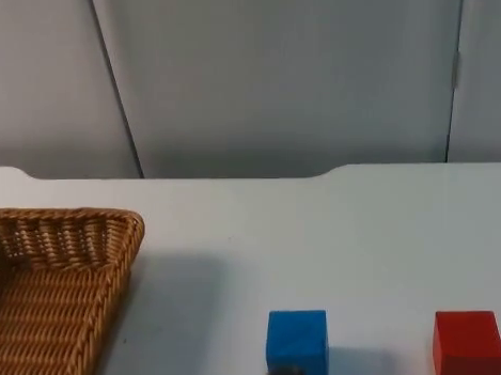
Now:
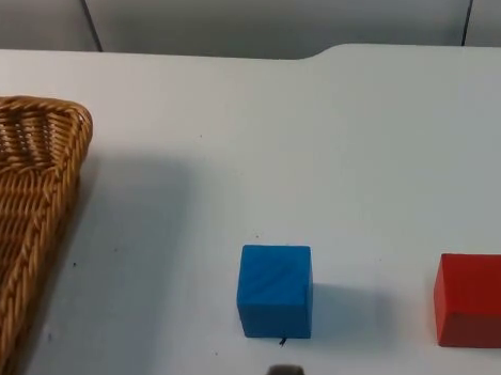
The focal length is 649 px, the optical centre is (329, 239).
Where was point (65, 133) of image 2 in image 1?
[121, 235]
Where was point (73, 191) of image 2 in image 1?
[125, 283]
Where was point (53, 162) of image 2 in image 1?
[108, 261]
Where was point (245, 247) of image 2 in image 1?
[271, 313]
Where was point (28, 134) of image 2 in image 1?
[88, 237]
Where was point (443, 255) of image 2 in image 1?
[437, 313]
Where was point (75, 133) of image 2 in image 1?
[130, 232]
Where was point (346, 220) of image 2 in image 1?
[354, 297]
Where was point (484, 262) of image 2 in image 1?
[471, 316]
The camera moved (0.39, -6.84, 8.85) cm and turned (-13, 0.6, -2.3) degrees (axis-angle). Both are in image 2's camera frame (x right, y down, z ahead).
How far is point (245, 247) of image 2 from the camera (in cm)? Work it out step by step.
Same point in image 1: (271, 313)
Lens distortion: small
With the camera's turn undone = (271, 313) rotated by (13, -0.6, 2.3) degrees = (264, 163)
Parallax in y = 163 - 247 = -84 px
Pixels from centre = 163 - 239 = -76 px
Depth = (focal length * move down - pixels from centre * move ahead) / parallax = (649 * (-6.84) - (-76) * 8.85) / (-84) = (-4439.16 - (-672.6)) / (-84) = -3766.56 / (-84) = 44.8 cm
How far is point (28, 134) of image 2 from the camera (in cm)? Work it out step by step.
Same point in image 1: (88, 237)
Lens distortion: small
With the camera's turn undone = (88, 237) rotated by (13, -0.6, 2.3) degrees = (76, 76)
Parallax in y = 76 - 134 = -58 px
Pixels from centre = 76 - 239 = -163 px
Depth = (focal length * move down - pixels from centre * move ahead) / parallax = (649 * (-6.84) - (-163) * 8.85) / (-58) = (-4439.16 - (-1442.55)) / (-58) = -2996.61 / (-58) = 51.7 cm
